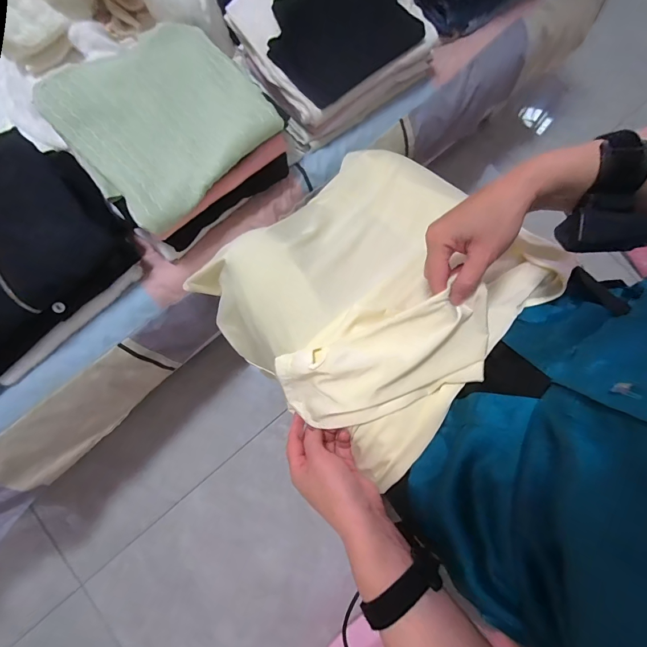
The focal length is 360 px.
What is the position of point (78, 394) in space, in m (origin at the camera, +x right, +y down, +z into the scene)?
(-0.386, 0.113, 0.562)

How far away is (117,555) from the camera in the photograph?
85.0 cm

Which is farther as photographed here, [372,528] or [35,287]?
[35,287]

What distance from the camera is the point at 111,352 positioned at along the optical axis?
556 mm

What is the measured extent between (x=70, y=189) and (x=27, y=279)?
0.132 metres

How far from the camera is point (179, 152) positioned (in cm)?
49.1

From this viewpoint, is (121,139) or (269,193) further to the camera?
(269,193)

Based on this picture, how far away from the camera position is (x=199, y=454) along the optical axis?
0.889 m

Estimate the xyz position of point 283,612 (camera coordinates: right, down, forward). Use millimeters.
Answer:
(-94, 674, 832)

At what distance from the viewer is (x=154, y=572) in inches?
33.07

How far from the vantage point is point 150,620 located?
2.699 feet

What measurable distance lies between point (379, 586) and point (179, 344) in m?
0.502

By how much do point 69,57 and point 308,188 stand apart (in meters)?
0.469

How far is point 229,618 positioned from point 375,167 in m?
1.008

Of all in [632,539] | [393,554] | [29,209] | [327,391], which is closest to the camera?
[632,539]

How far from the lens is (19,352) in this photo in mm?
514

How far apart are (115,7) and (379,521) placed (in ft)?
2.866

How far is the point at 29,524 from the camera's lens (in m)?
0.852

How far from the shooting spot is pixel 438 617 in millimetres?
278

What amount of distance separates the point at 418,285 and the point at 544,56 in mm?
742

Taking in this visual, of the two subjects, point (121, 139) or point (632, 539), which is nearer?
point (632, 539)

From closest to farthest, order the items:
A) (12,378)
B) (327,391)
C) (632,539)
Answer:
(632,539) < (327,391) < (12,378)

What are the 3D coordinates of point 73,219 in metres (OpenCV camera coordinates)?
(-0.333, -0.138, 0.474)
